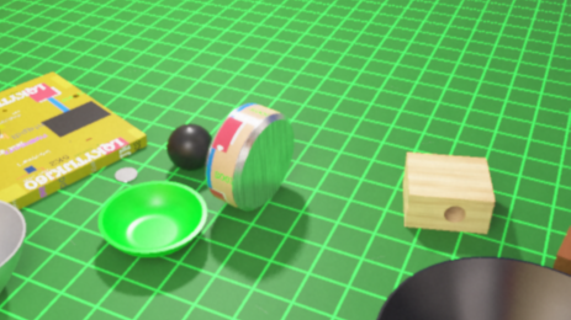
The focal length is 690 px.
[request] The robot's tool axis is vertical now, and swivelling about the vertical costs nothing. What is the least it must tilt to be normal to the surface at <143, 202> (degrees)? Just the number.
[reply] 48
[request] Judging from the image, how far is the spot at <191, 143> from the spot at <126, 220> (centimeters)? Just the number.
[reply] 9
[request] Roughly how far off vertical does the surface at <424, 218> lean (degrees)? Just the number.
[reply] 0
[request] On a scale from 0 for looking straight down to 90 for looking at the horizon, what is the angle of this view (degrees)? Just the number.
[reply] 53
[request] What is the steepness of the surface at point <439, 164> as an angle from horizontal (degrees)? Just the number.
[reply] 0
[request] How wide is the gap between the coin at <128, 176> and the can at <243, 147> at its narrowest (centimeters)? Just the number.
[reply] 8
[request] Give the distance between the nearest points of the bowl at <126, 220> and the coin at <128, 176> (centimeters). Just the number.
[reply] 4
